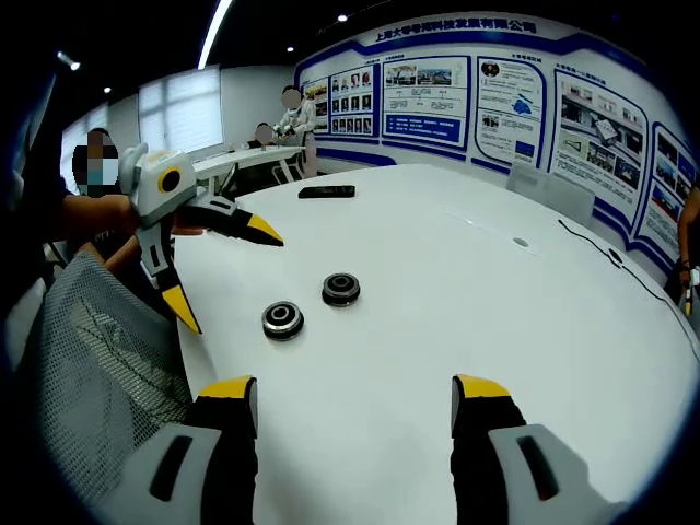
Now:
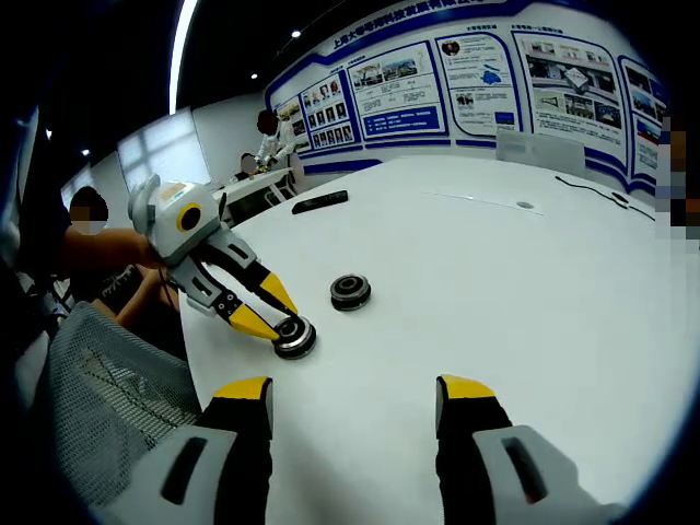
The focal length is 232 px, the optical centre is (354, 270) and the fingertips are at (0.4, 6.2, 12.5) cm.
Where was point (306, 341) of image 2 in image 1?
[294, 327]
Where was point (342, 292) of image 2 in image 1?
[334, 289]
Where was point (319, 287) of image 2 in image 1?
[314, 278]
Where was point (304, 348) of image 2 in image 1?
[291, 333]
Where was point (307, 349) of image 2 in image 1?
[294, 334]
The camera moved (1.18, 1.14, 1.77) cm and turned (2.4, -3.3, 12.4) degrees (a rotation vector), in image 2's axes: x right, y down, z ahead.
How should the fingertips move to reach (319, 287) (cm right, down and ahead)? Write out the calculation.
Match in image 1: (314, 278)
Lens distortion: too large to triangulate
Estimated depth ≈ 28.6 cm
Right of the camera = (x − centre x) × depth / focal length = (319 − 354) × 28.6 / 232 = -4.3 cm
Down from the camera = (y − centre y) × depth / focal length = (287 − 270) × 28.6 / 232 = 2.1 cm
From the fingertips = (right, down, depth) − fingertips = (-4.3, 2.1, 28.6) − (0.4, 6.2, 12.5) = (-4.7, -4.1, 16.1) cm
Would the fingertips close on that exact spot? no
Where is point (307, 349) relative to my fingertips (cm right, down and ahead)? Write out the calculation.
Match in image 1: (294, 334)
Lens distortion: too large to triangulate
Estimated depth ≈ 19.7 cm
Right of the camera ≈ -4.2 cm
Down from the camera ≈ 7.0 cm
From the fingertips = (right, down, depth) − fingertips = (-4.2, 7.0, 19.7) − (0.4, 6.2, 12.5) = (-4.6, 0.8, 7.2) cm
Would the fingertips close on that exact spot? no
